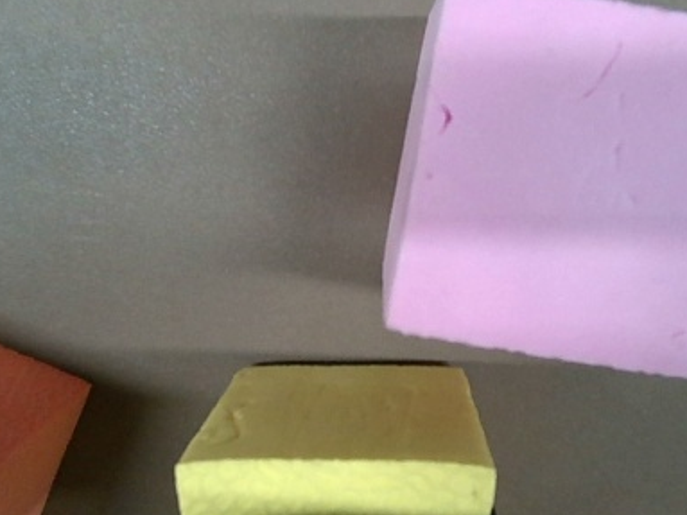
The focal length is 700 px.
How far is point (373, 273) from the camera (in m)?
0.19
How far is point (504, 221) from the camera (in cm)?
12.3
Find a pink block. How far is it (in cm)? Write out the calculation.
Position in the image: (587, 133)
Opposite edges: (550, 356), (615, 1)
Apparent size = √((615 − 550)² + (356 − 1)²) = 361 px
Actual size ≈ 6.2 cm
Depth = focal length × actual size ÷ apparent size = 700 × 6.2 ÷ 361 = 12.0 cm
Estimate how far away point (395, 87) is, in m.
0.17
